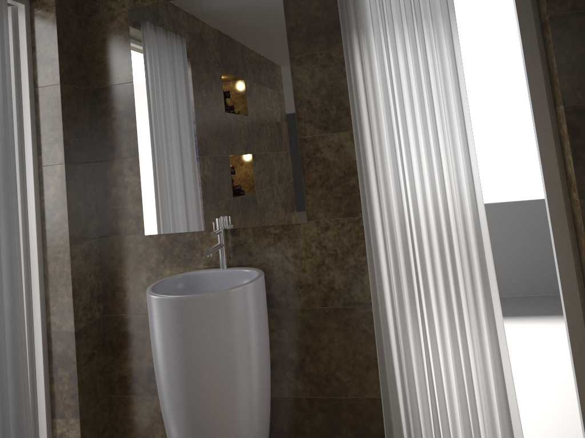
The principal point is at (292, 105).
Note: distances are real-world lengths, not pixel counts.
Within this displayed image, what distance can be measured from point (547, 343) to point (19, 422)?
304cm

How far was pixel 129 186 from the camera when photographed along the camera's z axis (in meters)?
2.32

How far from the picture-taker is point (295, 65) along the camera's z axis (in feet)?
7.10

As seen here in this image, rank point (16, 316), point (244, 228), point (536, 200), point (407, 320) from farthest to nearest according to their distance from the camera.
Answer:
point (536, 200)
point (244, 228)
point (407, 320)
point (16, 316)

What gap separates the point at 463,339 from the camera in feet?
6.15

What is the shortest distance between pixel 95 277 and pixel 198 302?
0.80 meters

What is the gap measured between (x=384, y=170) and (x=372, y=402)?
36.6 inches

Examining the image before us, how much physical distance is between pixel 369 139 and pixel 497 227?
2.84 metres

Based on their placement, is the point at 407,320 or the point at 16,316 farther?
the point at 407,320

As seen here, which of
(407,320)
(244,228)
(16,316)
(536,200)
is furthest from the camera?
(536,200)

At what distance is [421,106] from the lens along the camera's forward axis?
1.98 metres

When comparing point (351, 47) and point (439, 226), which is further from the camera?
point (351, 47)

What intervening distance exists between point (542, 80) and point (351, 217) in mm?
963

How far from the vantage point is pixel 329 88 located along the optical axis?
2120 mm

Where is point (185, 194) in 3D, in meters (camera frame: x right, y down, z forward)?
(-0.48, 0.40, 2.23)

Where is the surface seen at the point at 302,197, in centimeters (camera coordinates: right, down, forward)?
(4, 39, 210)

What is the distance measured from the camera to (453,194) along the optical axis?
1953 millimetres

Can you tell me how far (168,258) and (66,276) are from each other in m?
0.43

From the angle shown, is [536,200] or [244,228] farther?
[536,200]

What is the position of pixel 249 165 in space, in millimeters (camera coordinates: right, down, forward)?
(-187, 262, 2171)

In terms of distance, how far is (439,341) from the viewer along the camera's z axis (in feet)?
6.32

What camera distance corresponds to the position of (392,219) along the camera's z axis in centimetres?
197

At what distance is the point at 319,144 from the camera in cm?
211
